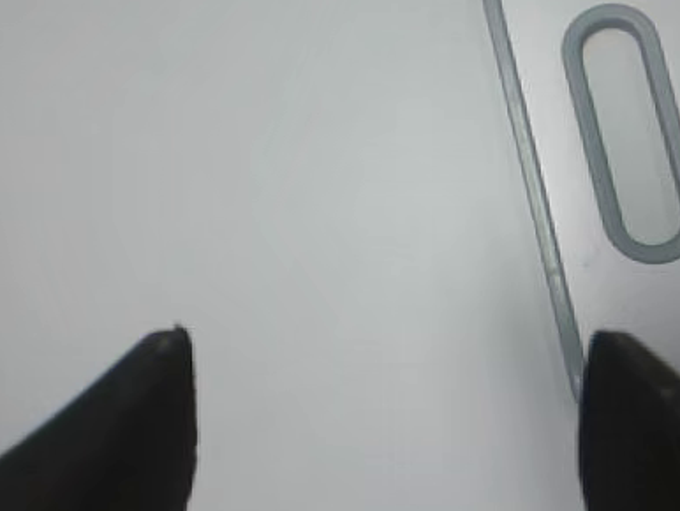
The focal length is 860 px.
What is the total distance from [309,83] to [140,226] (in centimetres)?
11.0

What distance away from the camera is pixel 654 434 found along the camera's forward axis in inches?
3.66

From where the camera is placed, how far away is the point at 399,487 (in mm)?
393

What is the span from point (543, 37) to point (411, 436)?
186 millimetres

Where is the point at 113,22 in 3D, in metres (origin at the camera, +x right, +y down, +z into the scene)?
(-0.116, -0.120, 0.438)

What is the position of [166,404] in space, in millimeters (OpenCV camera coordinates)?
(-21, 18, 108)

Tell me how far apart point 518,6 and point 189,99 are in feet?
0.55

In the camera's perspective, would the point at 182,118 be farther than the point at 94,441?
Yes

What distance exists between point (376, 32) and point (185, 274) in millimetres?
148

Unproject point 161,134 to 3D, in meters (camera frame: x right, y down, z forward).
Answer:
(-0.089, -0.060, 0.429)

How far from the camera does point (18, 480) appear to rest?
0.09 m

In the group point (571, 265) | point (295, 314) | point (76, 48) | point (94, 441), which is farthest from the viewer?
point (76, 48)

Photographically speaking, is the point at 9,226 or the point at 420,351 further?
the point at 9,226

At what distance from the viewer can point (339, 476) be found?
0.40 meters

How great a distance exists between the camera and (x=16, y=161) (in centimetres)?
45.2

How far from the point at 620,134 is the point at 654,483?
0.969 ft

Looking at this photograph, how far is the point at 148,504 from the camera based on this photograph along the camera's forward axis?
4.13 inches

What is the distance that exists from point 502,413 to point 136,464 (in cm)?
29.9

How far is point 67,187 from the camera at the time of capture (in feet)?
1.45

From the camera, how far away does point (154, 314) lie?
42.8 centimetres

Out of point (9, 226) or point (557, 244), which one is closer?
point (557, 244)

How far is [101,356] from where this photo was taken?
0.43 metres

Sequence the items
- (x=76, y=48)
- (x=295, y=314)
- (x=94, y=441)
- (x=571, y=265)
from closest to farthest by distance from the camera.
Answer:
(x=94, y=441) → (x=571, y=265) → (x=295, y=314) → (x=76, y=48)
